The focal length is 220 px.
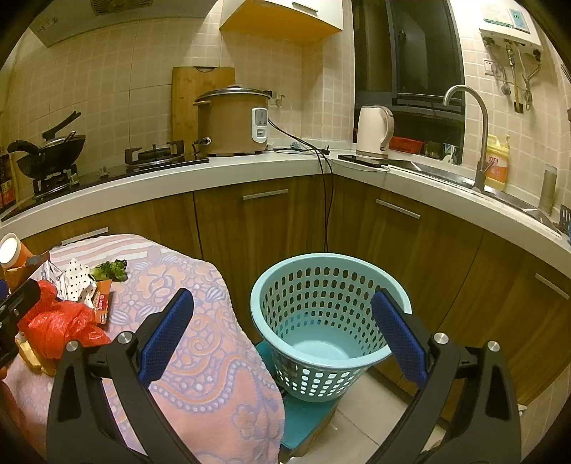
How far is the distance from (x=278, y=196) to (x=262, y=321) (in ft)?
1.351

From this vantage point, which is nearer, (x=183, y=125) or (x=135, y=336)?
(x=135, y=336)

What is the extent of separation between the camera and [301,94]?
1127mm

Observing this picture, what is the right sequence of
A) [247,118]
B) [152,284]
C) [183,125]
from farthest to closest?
1. [183,125]
2. [247,118]
3. [152,284]

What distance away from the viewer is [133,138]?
29.51 inches

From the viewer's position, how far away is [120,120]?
0.676 metres

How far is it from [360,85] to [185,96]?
1.060 m

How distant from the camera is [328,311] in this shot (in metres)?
0.493

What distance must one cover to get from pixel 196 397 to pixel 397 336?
17.6 cm

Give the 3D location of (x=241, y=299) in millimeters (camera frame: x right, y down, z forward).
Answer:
(-144, 226, 704)

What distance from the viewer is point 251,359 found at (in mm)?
205

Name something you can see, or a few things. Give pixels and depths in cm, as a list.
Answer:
- basket (321, 260): 45.2 cm

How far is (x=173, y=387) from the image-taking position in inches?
5.70

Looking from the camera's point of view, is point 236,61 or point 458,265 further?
point 236,61

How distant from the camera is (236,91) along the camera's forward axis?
571 mm

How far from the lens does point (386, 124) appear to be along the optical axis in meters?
0.773

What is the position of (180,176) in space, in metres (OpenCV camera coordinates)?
(-0.233, -0.124, 0.442)

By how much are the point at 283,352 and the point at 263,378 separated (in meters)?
0.053
